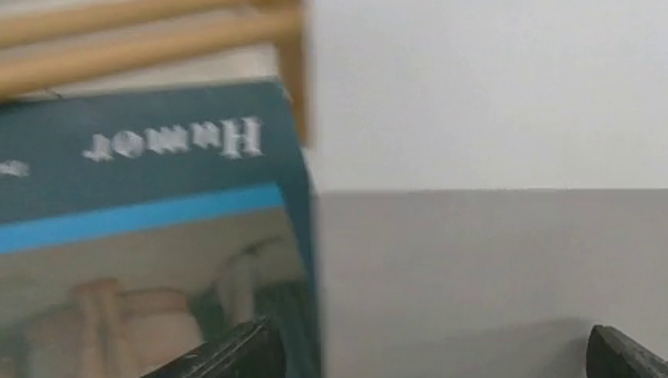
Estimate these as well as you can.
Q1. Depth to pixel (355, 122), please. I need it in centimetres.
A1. 12.4 cm

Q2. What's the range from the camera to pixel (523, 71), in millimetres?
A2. 126 mm

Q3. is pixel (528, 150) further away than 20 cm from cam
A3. no

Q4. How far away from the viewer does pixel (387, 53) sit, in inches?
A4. 4.9 in

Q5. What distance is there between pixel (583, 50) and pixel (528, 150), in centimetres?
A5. 2.2 cm

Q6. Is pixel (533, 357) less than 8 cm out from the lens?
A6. no

